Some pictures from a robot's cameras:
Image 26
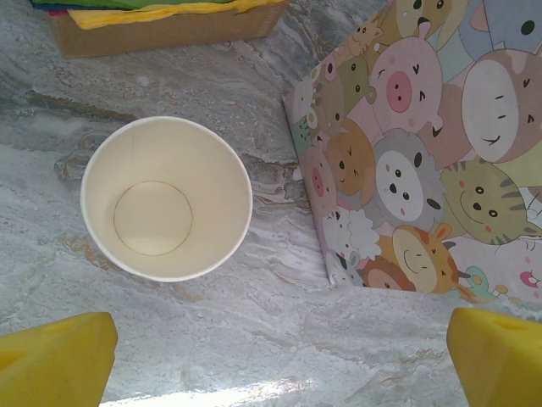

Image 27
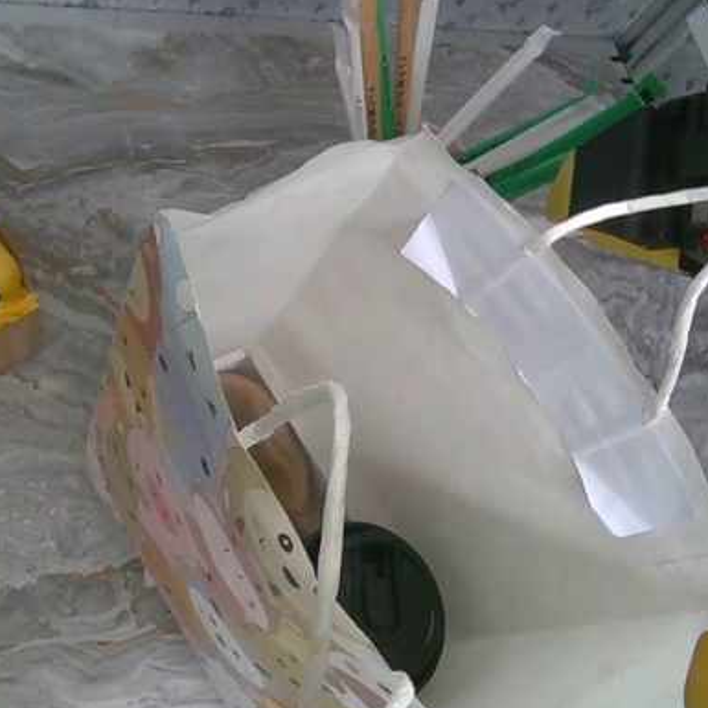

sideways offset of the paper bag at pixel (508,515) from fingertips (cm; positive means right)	+9
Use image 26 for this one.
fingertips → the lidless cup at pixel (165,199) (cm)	21
